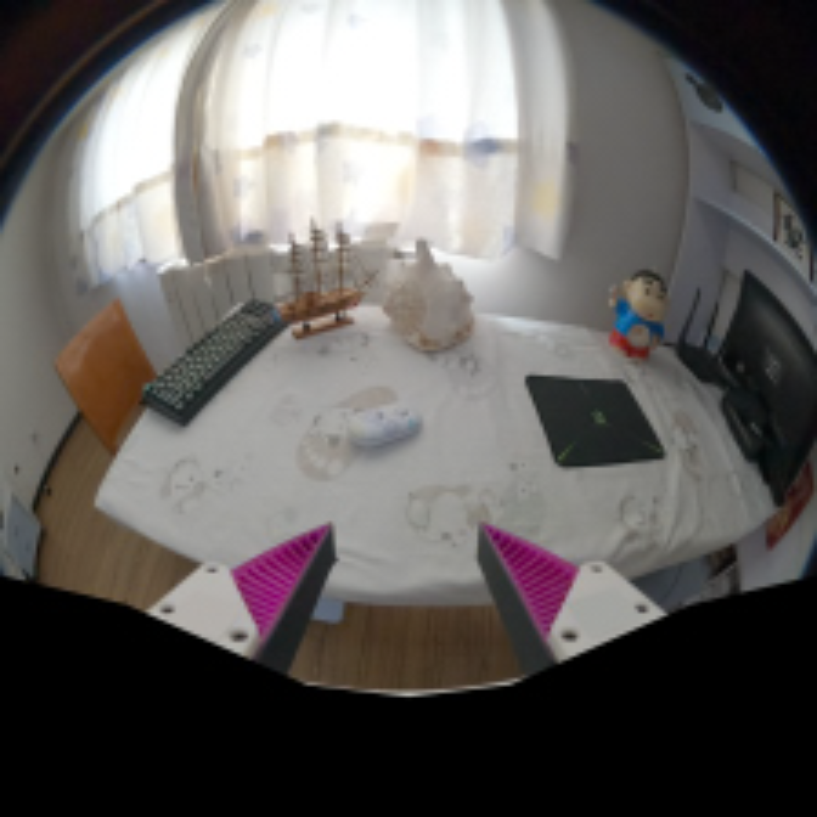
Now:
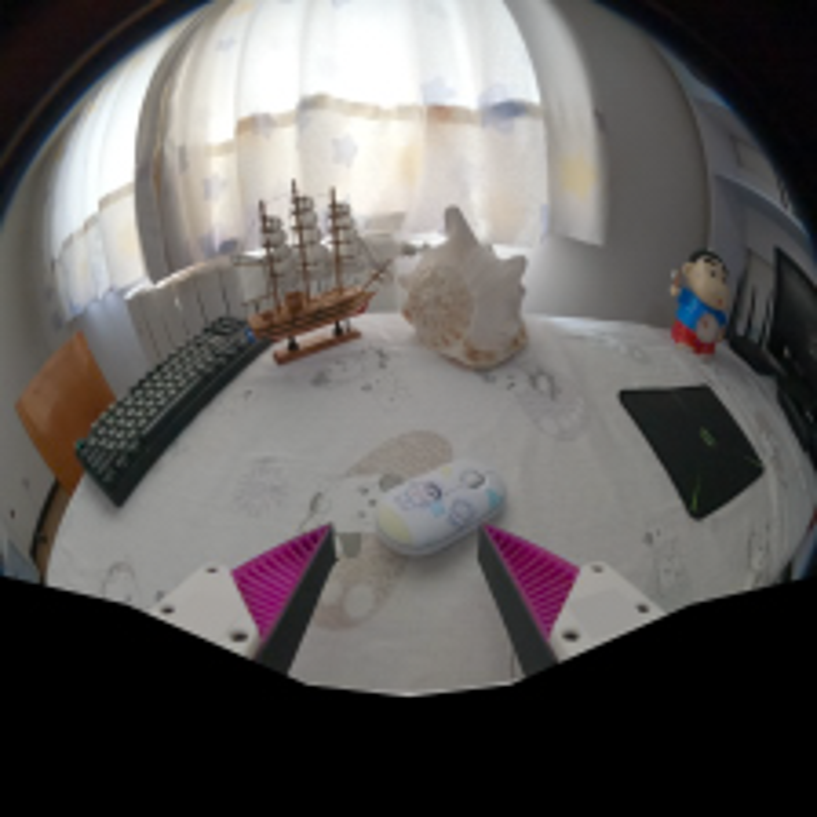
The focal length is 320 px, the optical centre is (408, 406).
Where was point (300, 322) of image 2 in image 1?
[313, 312]
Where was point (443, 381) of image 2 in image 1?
[402, 358]
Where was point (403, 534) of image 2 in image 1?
[360, 433]
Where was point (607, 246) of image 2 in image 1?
[563, 260]
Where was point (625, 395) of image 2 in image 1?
[531, 379]
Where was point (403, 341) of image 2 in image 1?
[381, 328]
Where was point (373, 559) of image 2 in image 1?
[344, 448]
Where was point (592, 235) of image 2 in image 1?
[552, 251]
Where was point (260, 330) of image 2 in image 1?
[286, 316]
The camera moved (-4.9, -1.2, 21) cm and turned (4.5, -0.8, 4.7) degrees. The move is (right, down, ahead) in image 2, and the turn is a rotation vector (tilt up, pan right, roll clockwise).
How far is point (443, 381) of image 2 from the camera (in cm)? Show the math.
Match in image 1: (402, 358)
Lens distortion: small
Corrected for the turn = (402, 358) rotated by (-4.5, 0.8, -4.7) degrees = (404, 384)
Disparity in x = 404 - 443 = -39 px
Pixels from centre = 404 - 408 = -4 px
Depth = (focal length * move right - pixels from centre * move ahead) / disparity = (320 * (-4.9) - (-4) * 21) / (-39) = (-1568 - (-84)) / (-39) = -1484 / (-39) = 38.1 cm
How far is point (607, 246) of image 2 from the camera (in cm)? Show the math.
Match in image 1: (563, 260)
Lens distortion: too large to triangulate
Estimated depth ~ 61.1 cm
